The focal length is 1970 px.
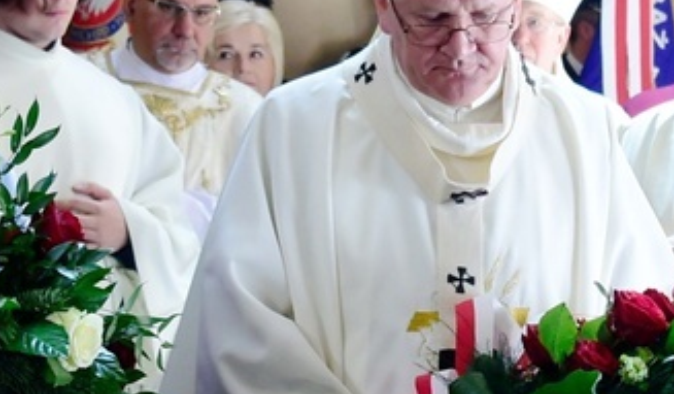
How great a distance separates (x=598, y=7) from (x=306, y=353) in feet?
19.2

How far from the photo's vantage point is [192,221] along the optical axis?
5.37 meters

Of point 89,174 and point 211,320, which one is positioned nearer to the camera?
point 211,320

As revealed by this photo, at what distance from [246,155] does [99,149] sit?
1382 mm

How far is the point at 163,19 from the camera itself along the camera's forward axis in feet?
19.4

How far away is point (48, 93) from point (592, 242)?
176 centimetres

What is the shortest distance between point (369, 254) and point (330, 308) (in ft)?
0.38

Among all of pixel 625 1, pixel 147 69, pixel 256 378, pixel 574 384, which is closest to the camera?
pixel 574 384

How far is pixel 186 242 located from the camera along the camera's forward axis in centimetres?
471

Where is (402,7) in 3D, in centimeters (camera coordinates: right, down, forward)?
(11, -33, 339)

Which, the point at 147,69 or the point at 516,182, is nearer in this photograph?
the point at 516,182

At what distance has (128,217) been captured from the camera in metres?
4.56

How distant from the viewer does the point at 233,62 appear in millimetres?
7022

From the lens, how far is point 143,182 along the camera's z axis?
4.95 m

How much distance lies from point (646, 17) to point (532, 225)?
523 cm

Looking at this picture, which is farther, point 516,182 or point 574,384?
point 516,182

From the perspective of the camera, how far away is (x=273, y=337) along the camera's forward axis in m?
3.27

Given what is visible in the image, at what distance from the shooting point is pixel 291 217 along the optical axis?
3.42 meters

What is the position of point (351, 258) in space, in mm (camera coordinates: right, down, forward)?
(25, 107, 3393)

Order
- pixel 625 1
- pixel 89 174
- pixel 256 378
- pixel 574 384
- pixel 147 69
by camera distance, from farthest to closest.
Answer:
pixel 625 1
pixel 147 69
pixel 89 174
pixel 256 378
pixel 574 384

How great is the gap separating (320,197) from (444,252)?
0.77 ft

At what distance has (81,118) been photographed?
481 cm

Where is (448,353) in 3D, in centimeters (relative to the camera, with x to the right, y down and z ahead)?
(18, 26, 324)
